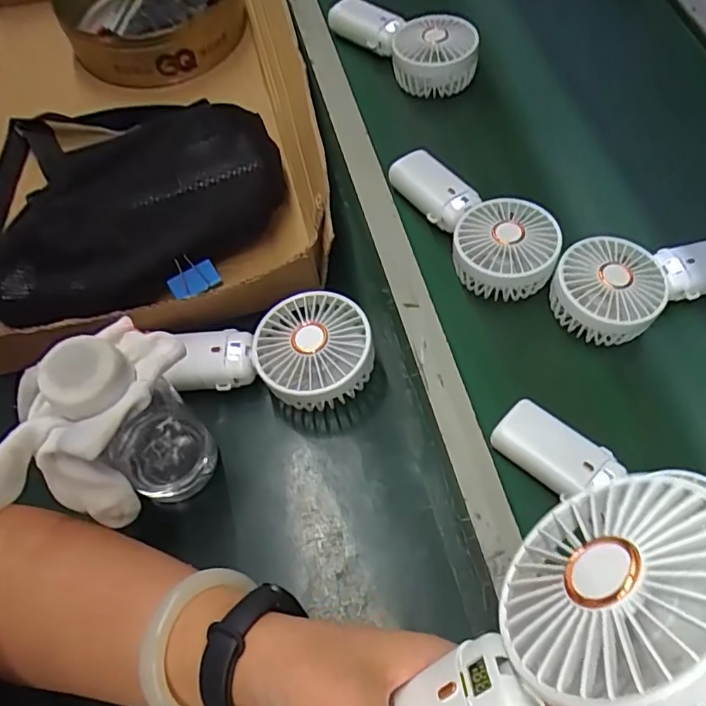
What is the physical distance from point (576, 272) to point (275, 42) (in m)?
0.374

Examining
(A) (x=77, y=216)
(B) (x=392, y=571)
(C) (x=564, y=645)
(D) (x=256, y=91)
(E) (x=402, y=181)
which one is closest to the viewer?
(C) (x=564, y=645)

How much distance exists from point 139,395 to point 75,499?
0.082 m

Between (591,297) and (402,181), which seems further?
(402,181)

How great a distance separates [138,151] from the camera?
522mm

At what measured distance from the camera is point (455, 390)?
17.38 inches

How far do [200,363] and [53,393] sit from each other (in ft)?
0.457

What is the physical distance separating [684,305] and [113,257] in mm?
466

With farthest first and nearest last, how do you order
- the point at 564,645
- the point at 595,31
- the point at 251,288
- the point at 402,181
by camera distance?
the point at 595,31
the point at 402,181
the point at 251,288
the point at 564,645

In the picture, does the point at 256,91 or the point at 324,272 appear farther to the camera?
the point at 256,91

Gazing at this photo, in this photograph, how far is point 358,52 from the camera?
669 millimetres

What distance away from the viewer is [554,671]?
16.8cm

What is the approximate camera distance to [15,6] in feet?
2.066

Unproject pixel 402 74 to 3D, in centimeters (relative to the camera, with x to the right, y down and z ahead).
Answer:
(5.3, -27.7, 61.3)

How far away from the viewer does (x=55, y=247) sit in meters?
0.465

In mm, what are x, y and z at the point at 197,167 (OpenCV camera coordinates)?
(-126, -147, 495)

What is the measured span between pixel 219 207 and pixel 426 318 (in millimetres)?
193

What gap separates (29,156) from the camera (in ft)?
1.867

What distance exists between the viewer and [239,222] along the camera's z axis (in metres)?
0.495

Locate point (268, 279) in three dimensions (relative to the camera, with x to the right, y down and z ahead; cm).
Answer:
(-6.2, -5.2, 43.9)

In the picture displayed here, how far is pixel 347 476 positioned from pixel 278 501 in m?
0.053

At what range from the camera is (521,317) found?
1.624ft

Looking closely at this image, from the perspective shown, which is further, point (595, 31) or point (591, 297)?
point (595, 31)
